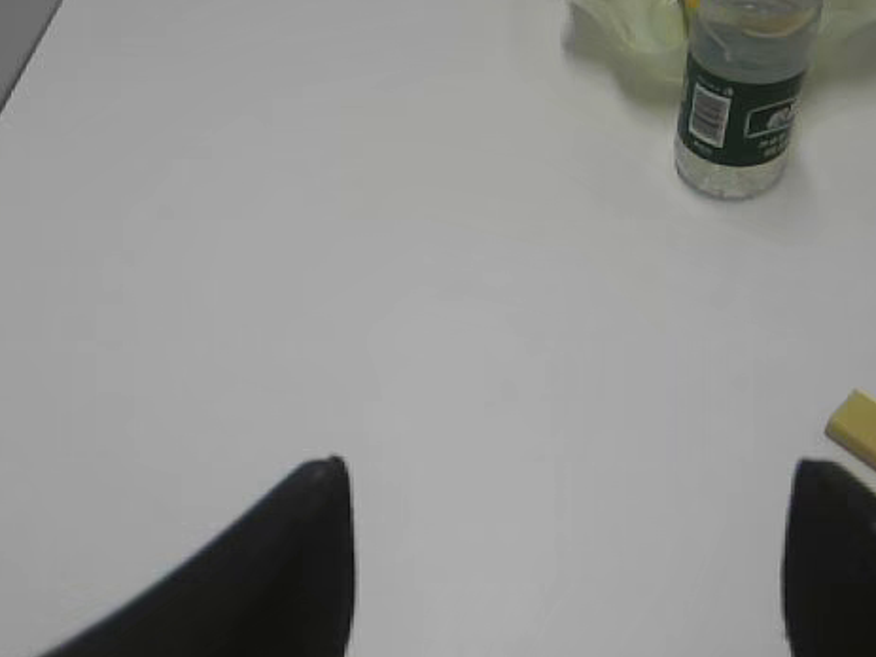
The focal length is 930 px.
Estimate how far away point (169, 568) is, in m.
0.357
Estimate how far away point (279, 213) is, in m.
0.486
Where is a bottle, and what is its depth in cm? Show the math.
Pixel: (753, 27)
Edge pixels: (697, 9), (813, 37)
Span in pixels = sqrt((813 - 697)**2 + (37 - 9)**2) = 119 px
Actual span ~ 5.4 cm
Depth = focal length * actual span / span in pixels = 930 * 5.4 / 119 = 42.2 cm
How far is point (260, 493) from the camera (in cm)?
37.8
